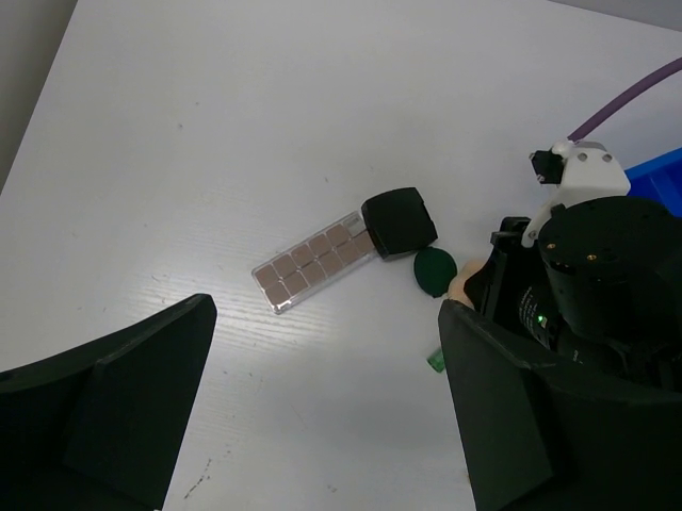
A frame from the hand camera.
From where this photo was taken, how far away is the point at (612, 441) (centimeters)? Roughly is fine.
The depth is 6 cm.

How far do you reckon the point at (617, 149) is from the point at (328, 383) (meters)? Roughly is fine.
My estimate is 0.43 m.

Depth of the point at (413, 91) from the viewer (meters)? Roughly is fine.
Maybe 0.49 m.

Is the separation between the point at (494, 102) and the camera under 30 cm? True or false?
False.

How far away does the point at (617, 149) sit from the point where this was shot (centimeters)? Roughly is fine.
The point at (617, 149) sits about 50 cm away.

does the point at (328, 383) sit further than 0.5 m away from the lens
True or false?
False.

